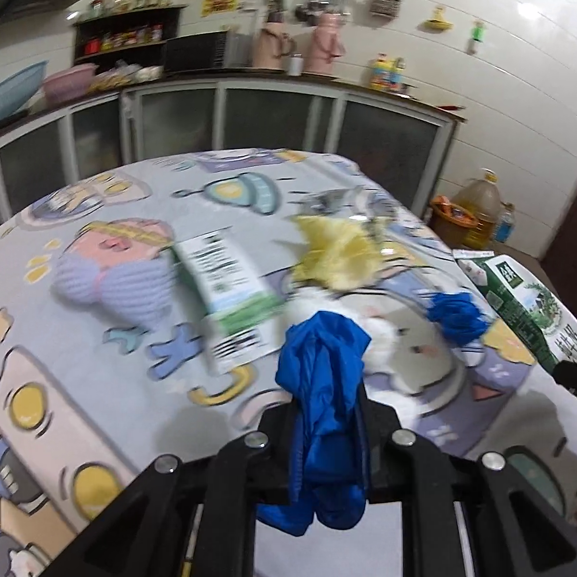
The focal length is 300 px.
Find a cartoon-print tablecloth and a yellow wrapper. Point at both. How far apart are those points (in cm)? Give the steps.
Cartoon-print tablecloth: pixel (86, 367), depth ≈ 18.2 cm
Yellow wrapper: pixel (336, 248), depth ≈ 30.3 cm
Gap across the image ≈ 23.9 cm
Depth gap = 30.3 - 18.2 = 12.1 cm
Total distance = √(gap across the image² + depth gap²) = √(23.9² + 12.1²) = 26.8 cm
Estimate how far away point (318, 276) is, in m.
0.302
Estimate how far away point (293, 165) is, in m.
0.558
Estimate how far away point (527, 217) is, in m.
1.699
